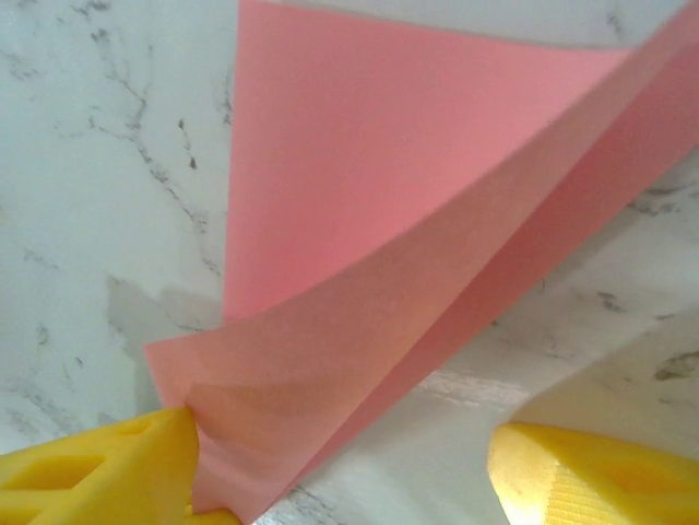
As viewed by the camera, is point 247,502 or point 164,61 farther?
point 247,502

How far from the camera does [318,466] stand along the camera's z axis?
12.2cm

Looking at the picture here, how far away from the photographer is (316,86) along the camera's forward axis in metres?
0.087

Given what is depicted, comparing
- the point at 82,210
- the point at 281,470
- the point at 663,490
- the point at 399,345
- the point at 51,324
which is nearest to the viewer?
the point at 663,490

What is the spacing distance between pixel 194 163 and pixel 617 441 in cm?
11.1

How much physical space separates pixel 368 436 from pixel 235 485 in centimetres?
5.0

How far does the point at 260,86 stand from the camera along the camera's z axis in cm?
9.4

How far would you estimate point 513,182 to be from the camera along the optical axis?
72 mm

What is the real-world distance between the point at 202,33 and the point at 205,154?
2.8 centimetres

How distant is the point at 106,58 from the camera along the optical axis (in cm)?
11.7

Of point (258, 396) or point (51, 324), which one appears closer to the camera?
point (258, 396)

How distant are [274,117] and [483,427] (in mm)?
81

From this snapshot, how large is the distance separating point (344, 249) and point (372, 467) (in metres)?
0.059

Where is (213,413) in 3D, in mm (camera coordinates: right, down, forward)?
(-37, 41, 118)

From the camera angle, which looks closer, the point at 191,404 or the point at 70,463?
the point at 70,463

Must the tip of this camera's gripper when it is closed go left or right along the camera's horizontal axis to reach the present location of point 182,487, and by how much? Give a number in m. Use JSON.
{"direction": "left", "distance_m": 0.034}

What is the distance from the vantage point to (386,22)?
77mm

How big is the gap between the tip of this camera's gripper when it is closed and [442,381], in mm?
23

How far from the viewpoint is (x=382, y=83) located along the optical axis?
80 mm

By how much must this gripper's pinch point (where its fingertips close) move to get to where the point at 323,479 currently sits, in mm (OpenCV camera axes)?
(-8, 25, 29)

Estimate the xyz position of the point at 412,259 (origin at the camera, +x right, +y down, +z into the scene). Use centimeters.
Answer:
(1.2, -0.1, 8.3)

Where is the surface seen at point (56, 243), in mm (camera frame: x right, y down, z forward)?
(-108, -8, 158)

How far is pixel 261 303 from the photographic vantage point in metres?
0.112

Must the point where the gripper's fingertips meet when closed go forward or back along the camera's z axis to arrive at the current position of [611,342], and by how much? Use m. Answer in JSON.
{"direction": "back", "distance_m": 0.018}

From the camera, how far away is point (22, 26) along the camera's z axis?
131mm

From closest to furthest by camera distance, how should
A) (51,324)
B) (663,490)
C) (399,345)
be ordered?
1. (663,490)
2. (399,345)
3. (51,324)

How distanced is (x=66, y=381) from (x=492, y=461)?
0.181 metres
